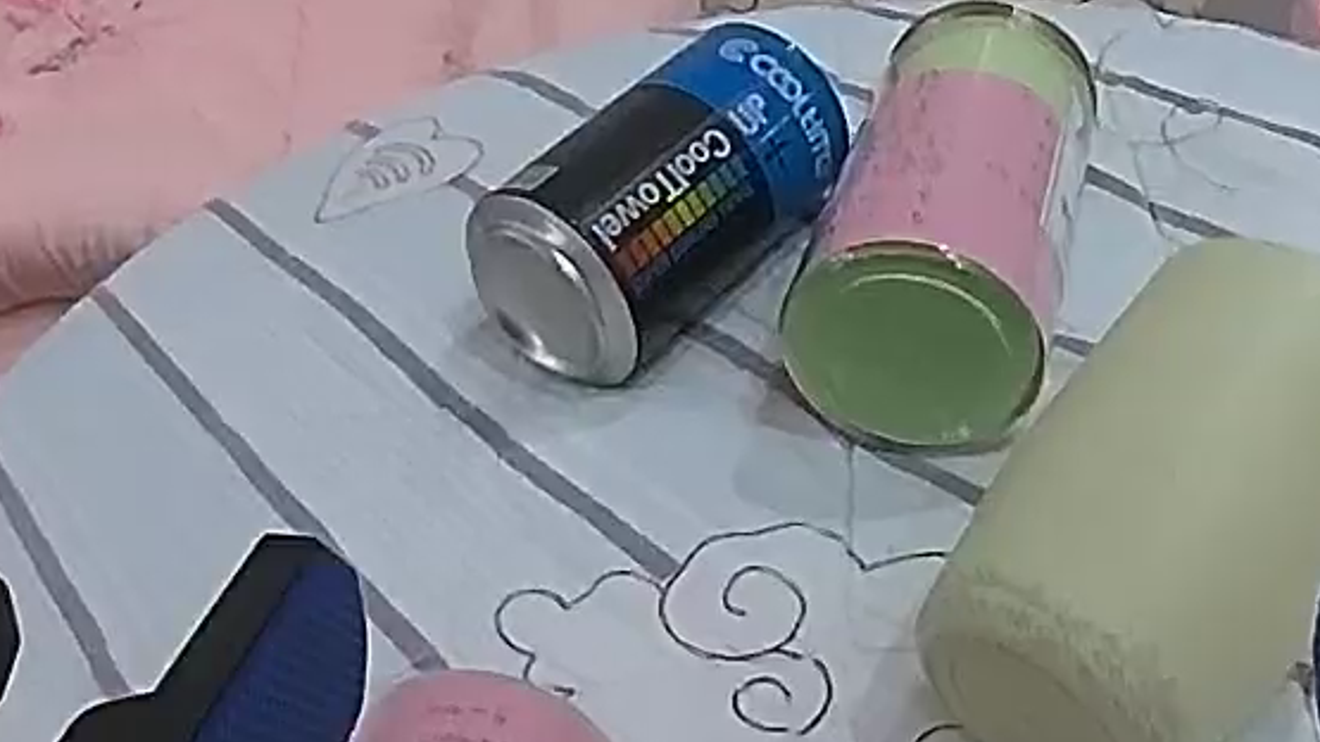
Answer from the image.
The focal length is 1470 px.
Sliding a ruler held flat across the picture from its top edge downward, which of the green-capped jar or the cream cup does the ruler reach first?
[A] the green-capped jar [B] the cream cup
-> [A]
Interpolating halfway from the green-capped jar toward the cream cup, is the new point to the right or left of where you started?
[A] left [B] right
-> [B]
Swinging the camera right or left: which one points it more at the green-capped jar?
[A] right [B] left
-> [A]
